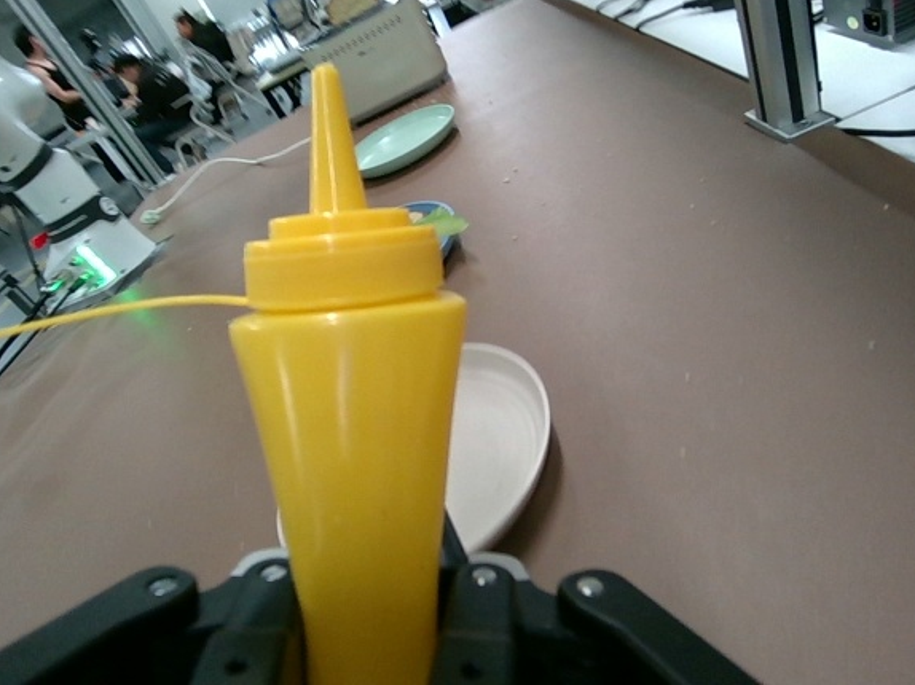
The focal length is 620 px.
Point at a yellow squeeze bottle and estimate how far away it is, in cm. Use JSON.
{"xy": [349, 343], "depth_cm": 9.2}
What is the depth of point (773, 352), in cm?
36.8
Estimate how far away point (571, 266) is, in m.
0.533
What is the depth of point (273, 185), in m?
1.185
